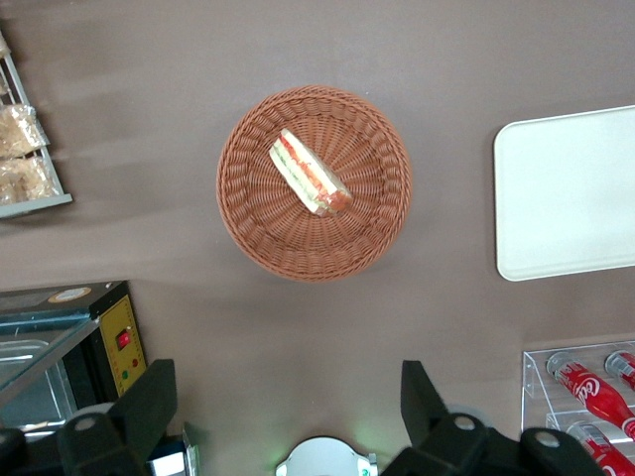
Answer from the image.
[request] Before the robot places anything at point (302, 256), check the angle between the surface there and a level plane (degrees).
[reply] 43 deg
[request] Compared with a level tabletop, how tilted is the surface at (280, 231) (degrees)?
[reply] 2 deg
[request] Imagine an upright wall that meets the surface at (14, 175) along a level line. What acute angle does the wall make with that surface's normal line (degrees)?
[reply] 23 deg
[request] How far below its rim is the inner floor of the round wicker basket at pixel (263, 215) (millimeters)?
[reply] 45 millimetres
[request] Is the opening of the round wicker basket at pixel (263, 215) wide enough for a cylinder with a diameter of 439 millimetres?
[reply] no
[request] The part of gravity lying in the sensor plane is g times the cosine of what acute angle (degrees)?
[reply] 76 deg
